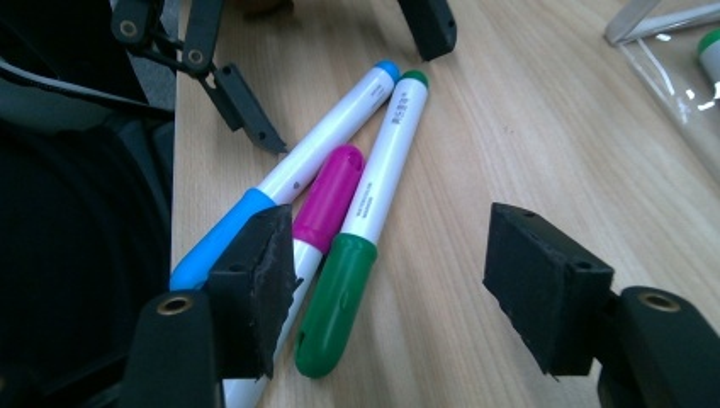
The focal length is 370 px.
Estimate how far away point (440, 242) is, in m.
0.14
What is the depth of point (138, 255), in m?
0.18
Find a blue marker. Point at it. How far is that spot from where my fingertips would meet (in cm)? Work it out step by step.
Where the fingertips would meet: pixel (388, 225), depth ≈ 11.2 cm
Blue marker: pixel (289, 179), depth ≈ 14.5 cm
Ahead = object depth − fingertip depth = 14.5 − 11.2 = 3.3 cm
Right of the fingertips ≈ -3.6 cm
Down from the fingertips ≈ -1.6 cm
Distance = √(ahead² + right² + down²) = √(3.3² + (-3.6)² + (-1.6)²) = 5.1 cm
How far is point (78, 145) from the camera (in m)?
0.21
